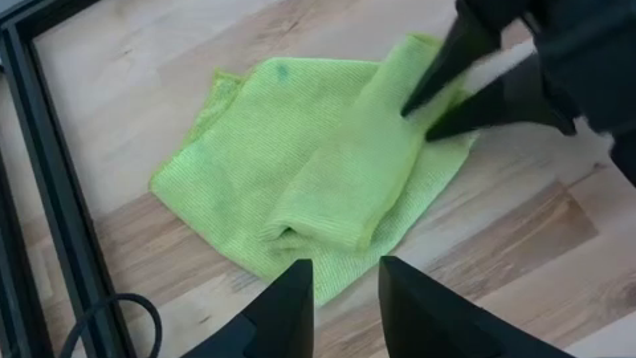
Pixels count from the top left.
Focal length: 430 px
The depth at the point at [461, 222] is 26.9 cm.
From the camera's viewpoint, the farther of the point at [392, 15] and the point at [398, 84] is the point at [392, 15].
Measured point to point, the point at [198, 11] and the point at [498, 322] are 35.1 cm apart.
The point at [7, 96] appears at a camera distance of 35.6 cm.
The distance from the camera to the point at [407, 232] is 27.2 cm.
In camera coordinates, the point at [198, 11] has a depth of 35.5 cm.
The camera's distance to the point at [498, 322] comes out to 7.0 cm.
